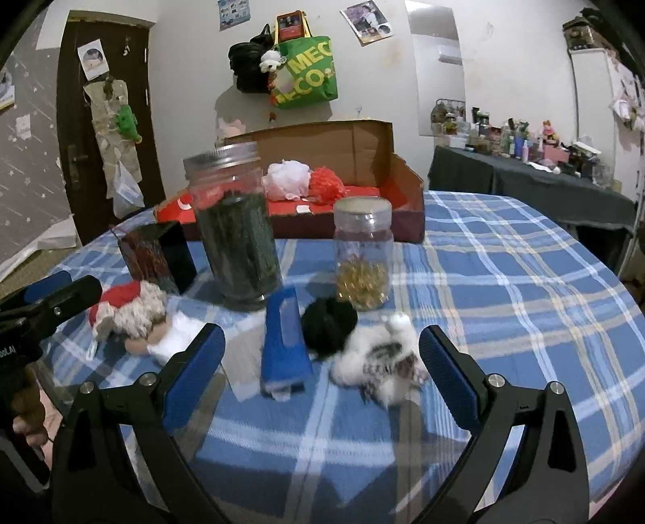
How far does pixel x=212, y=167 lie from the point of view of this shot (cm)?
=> Depth: 13.9 cm.
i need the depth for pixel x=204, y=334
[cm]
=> The camera is 9.4 cm from pixel x=204, y=334.
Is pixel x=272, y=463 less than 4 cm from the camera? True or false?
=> False.
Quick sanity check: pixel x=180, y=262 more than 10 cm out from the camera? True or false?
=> True.
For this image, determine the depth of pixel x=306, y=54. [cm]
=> Close to 89.1 cm.
